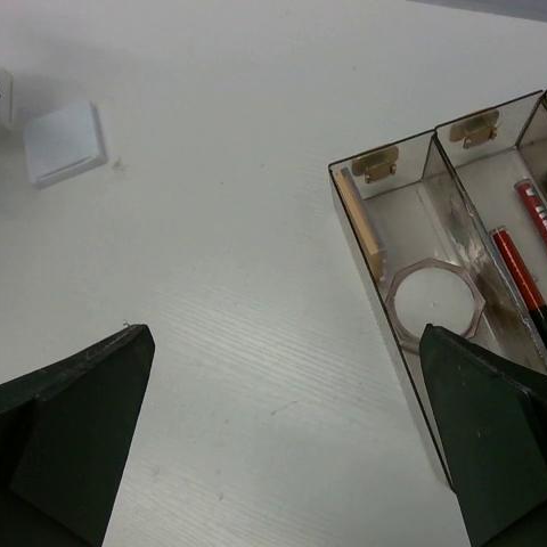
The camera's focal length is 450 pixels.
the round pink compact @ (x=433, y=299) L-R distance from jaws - 103 mm right
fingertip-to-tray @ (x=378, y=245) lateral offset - 61 mm right
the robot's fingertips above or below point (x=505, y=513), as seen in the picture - above
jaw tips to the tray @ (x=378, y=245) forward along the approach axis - 121 mm
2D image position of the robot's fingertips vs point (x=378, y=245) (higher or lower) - lower
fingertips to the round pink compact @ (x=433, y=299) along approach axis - 108 mm
